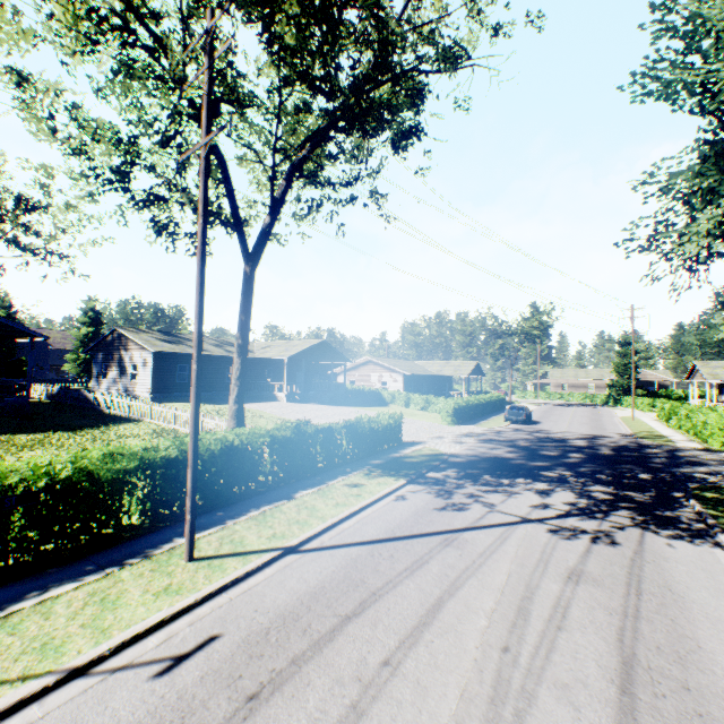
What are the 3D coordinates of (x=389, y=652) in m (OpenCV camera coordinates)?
(0.41, 4.26, 5.31)

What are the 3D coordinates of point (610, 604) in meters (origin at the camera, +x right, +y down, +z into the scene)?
(4.50, 4.40, 6.57)

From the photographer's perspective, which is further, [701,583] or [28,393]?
[28,393]

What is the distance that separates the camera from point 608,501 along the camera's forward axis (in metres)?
12.2

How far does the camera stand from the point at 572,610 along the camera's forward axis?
20.9ft

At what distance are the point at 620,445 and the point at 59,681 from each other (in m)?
27.5

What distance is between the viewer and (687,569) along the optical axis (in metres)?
7.89

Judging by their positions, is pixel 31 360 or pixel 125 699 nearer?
pixel 125 699

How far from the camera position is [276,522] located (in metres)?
9.65

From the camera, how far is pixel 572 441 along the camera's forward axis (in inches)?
944

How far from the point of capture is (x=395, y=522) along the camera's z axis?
1011 centimetres

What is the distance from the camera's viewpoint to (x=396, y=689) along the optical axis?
4.68 m

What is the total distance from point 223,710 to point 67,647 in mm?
2641

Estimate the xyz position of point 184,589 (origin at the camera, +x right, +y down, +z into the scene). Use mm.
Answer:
(-3204, 4125, 6551)

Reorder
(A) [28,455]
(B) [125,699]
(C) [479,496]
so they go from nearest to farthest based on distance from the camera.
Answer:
(B) [125,699] → (C) [479,496] → (A) [28,455]

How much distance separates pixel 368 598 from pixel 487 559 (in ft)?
10.2

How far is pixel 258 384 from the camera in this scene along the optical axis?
36.9 m

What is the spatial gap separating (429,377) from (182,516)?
4633 cm

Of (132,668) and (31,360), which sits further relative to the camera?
(31,360)

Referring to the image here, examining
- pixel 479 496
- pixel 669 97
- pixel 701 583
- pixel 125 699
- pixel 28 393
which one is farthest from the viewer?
pixel 28 393

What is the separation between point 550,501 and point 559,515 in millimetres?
1247

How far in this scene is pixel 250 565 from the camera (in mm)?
7453

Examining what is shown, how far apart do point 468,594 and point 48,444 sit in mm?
17640
